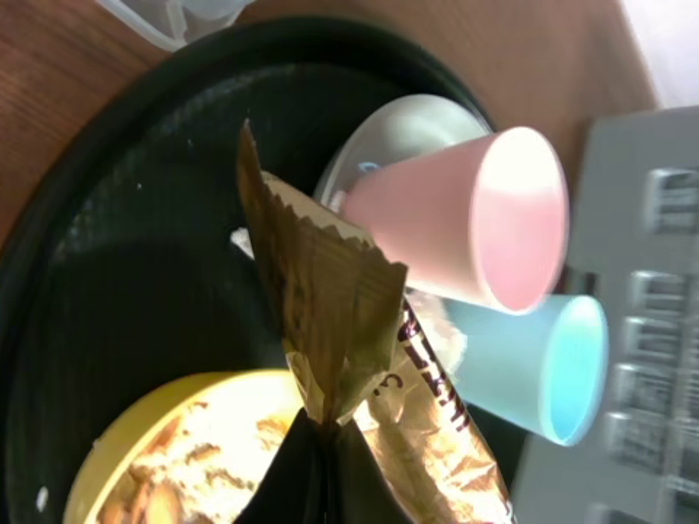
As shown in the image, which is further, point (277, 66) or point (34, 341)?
point (277, 66)

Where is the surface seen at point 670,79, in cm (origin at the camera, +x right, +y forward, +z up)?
(39.6, 59.6, 22.6)

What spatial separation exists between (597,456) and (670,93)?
1.604 feet

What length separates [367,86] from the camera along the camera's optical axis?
250mm

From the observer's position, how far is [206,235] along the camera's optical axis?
0.644 feet

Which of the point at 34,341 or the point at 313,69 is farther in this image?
the point at 313,69

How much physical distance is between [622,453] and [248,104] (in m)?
0.374

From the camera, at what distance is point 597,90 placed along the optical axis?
0.496m

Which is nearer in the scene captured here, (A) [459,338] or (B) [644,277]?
(A) [459,338]

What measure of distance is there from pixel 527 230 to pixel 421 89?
0.105 m

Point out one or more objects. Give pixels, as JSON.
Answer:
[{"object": "small brown wrapper", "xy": [326, 297]}]

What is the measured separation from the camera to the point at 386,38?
0.776ft

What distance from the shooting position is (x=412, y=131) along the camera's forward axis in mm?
258

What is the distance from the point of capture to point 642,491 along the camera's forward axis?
0.353 m

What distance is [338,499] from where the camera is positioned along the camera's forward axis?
0.060 meters

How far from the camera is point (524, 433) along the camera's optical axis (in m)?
0.405

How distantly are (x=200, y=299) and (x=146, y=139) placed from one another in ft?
0.219

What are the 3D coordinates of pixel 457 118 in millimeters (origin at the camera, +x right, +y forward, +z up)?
(61, 269, 81)
